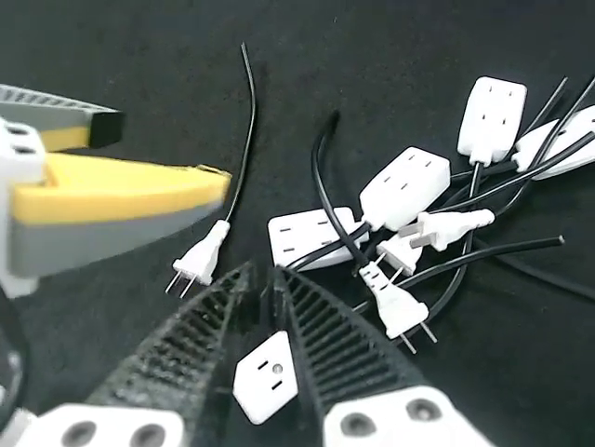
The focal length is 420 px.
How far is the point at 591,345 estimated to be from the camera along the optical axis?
8.59 inches

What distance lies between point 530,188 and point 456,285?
0.256 feet

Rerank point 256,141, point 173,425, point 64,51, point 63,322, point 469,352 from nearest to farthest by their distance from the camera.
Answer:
point 173,425
point 469,352
point 63,322
point 256,141
point 64,51

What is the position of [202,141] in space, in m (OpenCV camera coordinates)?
(-0.060, -0.051, 0.282)

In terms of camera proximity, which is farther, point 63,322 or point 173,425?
point 63,322

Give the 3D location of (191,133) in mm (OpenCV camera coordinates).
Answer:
(-67, -56, 285)

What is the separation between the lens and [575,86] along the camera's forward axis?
27.5 centimetres

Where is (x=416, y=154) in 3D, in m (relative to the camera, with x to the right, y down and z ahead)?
(0.072, -0.036, 0.244)

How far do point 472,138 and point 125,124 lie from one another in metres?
0.226

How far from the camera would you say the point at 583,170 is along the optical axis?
25.3 centimetres

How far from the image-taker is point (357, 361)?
0.300 ft

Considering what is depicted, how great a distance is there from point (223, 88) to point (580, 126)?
224 mm

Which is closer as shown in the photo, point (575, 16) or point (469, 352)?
point (469, 352)

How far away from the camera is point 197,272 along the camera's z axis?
0.232 meters

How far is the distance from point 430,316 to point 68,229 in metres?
0.190

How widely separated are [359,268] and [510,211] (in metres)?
0.097

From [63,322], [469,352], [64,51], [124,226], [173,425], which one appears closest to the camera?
[173,425]

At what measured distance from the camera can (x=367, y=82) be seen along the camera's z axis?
0.289 metres

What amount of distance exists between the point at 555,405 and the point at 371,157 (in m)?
0.165

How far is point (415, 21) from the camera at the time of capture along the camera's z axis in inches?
12.00

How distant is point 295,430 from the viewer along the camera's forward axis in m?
0.215

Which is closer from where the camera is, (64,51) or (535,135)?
(535,135)

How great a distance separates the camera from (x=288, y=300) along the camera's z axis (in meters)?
0.116
